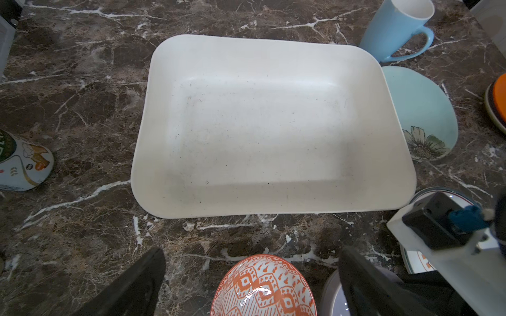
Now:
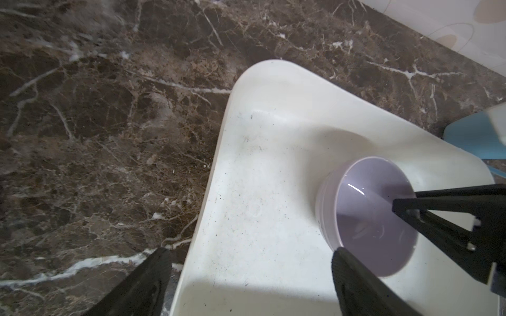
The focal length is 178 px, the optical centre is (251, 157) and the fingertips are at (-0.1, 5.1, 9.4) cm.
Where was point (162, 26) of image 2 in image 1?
[126, 56]
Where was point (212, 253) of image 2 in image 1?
[179, 168]
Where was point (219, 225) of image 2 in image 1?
[181, 151]
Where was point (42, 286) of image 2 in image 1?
[81, 203]
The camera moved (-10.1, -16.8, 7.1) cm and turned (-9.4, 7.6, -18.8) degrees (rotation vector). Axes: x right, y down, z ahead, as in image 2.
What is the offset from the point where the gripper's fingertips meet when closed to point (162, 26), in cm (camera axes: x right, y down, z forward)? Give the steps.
In image 1: (126, 56)
Lens distortion: small
With the camera's turn undone = (126, 56) rotated by (9.4, -7.6, 18.8) degrees = (122, -52)
Shift in y = -52 - 26 = -78 px
Pixels from centre = -52 - 157 = -209 px
Depth = (focal length * move down - pixels from centre * move ahead) / shift = (178 * (-16.8) - (-209) * 7.1) / (-78) = (-2990.4 - (-1483.9)) / (-78) = -1506.5 / (-78) = 19.3 cm
Right of the camera ~ -9.7 cm
Down from the camera ~ -13.3 cm
Offset = (right, down, depth) - fingertips = (-9.7, -13.3, 19.3) - (-0.1, 5.1, 9.4) = (-9.6, -18.4, 9.9) cm
Between the fingers? no
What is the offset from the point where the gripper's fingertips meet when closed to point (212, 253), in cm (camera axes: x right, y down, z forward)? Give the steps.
In image 1: (179, 168)
Lens distortion: small
With the camera's turn undone = (179, 168) rotated by (9.4, -7.6, 18.8) degrees = (154, 109)
Shift in y = 109 - 253 = -144 px
Pixels from centre = 109 - 157 = -48 px
Depth = (focal length * move down - pixels from centre * move ahead) / shift = (178 * (-16.8) - (-48) * 7.1) / (-144) = (-2990.4 - (-340.8)) / (-144) = -2649.6 / (-144) = 18.4 cm
Right of the camera ~ -4.0 cm
Down from the camera ~ 9.3 cm
Offset = (right, down, depth) - fingertips = (-4.0, 9.3, 18.4) - (-0.1, 5.1, 9.4) = (-3.9, 4.2, 9.0) cm
Between the fingers? no
